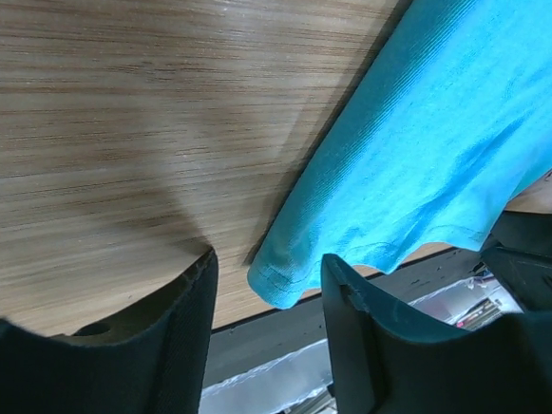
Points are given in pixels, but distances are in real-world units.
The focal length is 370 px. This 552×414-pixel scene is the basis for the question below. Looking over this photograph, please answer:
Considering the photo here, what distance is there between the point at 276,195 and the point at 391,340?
0.268 feet

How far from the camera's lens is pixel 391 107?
0.104m

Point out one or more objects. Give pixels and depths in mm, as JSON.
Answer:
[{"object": "turquoise shirt", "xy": [430, 141], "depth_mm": 147}]

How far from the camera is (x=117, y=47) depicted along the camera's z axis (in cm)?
7.1

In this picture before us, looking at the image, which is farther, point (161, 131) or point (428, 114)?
point (428, 114)

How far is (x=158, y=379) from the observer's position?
0.071 meters

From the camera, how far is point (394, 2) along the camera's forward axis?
0.304 ft

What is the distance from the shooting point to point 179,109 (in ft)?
0.289

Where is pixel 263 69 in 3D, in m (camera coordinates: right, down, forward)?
(-0.003, -0.033, 0.090)

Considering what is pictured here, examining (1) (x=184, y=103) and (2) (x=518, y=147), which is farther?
(2) (x=518, y=147)

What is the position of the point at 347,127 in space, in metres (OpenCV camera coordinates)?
(0.021, -0.024, 0.112)

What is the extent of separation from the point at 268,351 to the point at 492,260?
0.590 feet

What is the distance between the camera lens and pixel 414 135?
13.7cm

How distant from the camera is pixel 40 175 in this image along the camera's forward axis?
0.085m

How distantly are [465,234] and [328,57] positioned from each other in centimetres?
19.6

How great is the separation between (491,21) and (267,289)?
122 millimetres

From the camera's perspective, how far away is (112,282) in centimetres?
13.2

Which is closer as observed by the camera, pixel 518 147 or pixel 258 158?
pixel 258 158
